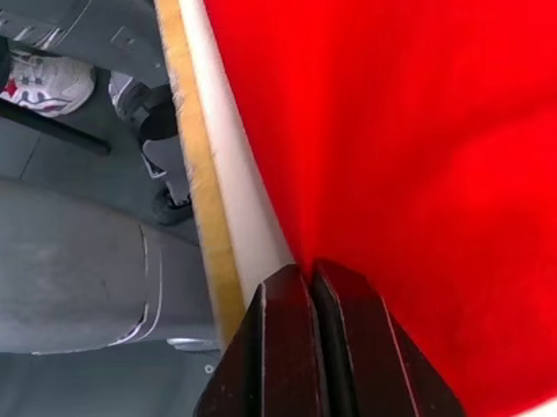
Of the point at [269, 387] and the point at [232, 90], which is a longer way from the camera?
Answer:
I think the point at [232, 90].
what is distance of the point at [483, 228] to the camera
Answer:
Depth: 100 mm.
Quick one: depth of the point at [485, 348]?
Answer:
Its depth is about 93 mm.
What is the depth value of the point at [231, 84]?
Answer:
The camera is 113 mm from the point at [231, 84].
